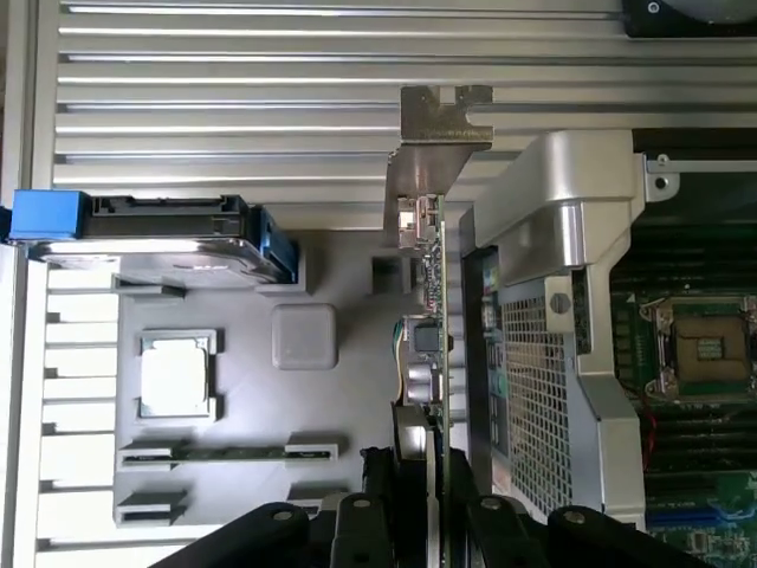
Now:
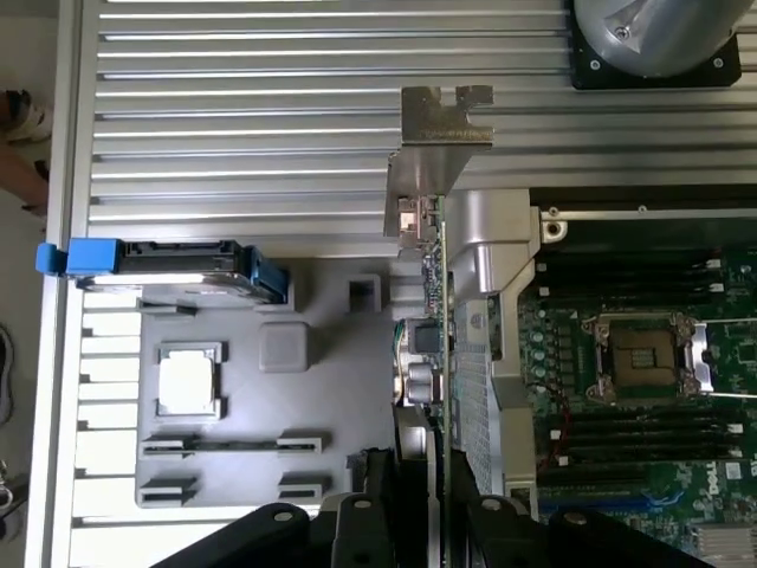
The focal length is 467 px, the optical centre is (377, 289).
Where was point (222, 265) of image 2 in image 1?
[224, 228]
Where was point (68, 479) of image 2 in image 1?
[31, 495]
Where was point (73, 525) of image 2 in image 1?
[39, 548]
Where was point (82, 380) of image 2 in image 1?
[47, 375]
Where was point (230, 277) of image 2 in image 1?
[233, 245]
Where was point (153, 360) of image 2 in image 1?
[133, 351]
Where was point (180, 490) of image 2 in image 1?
[168, 508]
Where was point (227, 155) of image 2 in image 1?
[221, 107]
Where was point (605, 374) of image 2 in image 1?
[667, 367]
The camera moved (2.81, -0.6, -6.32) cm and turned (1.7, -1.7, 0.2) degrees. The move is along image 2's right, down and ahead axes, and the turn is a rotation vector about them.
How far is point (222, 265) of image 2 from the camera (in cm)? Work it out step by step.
Same point in image 1: (224, 228)
Lens distortion: small
Without the rotation = (224, 228) rotated by (-1.7, 1.7, -0.2) degrees = (240, 243)
Parallax in y = 243 - 265 = -22 px
Pixels from centre = 243 - 289 = -46 px
Depth = (focal length * move down - pixels from centre * move ahead) / parallax = (467 * (-0.6) - (-46) * (-6.32)) / (-22) = (-280.2 - 290.72) / (-22) = -570.92 / (-22) = 26.0 cm
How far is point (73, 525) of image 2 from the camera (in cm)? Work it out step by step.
Same point in image 1: (39, 548)
Lens distortion: small
Without the rotation = (39, 548) rotated by (-1.7, 1.7, -0.2) degrees = (55, 562)
Parallax in y = 562 - 525 = 37 px
Pixels from centre = 562 - 289 = 273 px
Depth = (focal length * move down - pixels from centre * move ahead) / parallax = (467 * (-0.6) - 273 * (-6.32)) / 37 = (-280.2 - (-1725.36)) / 37 = 1445.16 / 37 = 39.1 cm
